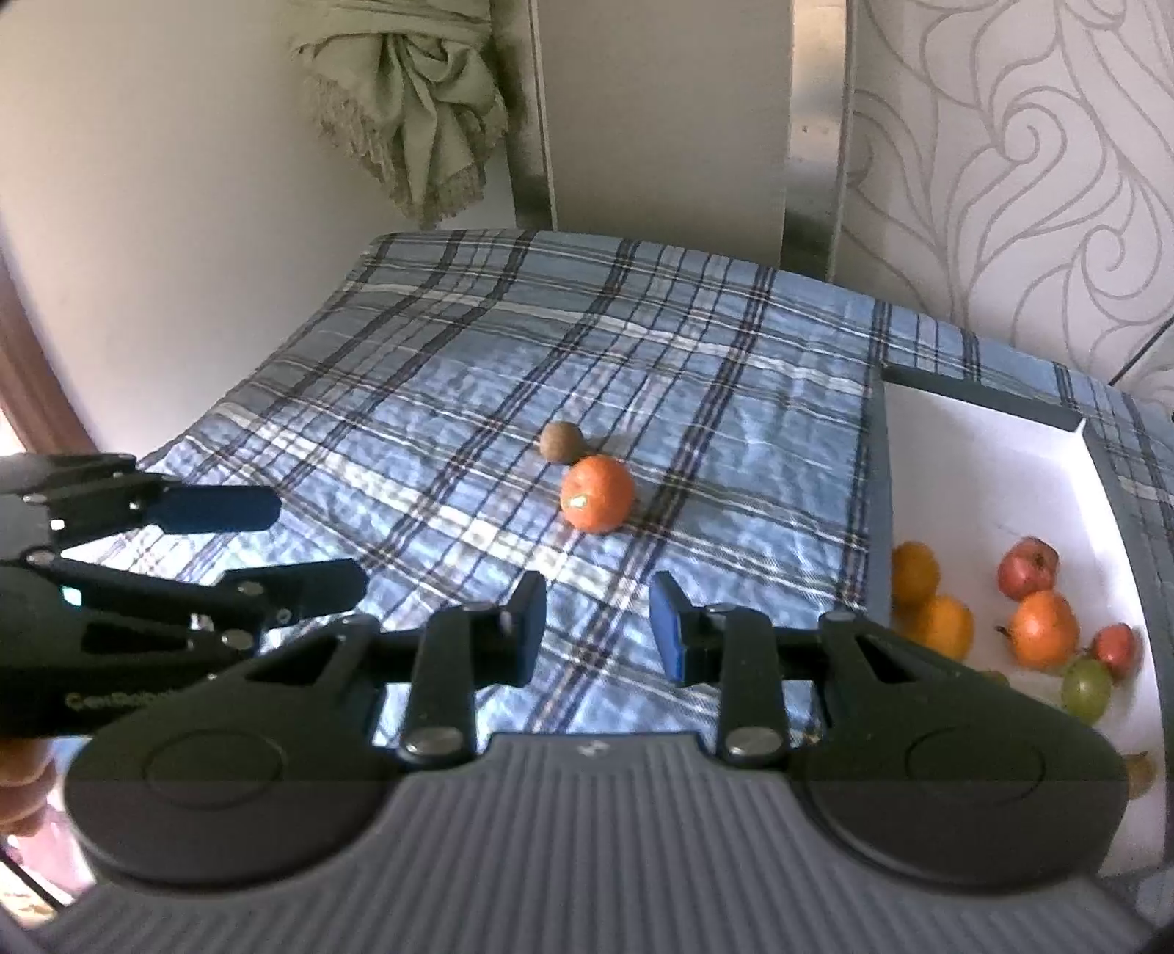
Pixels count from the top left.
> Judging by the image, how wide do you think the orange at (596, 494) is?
1.5 in
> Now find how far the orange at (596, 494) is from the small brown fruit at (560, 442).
2.4 in
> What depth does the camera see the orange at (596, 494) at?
10.4 in
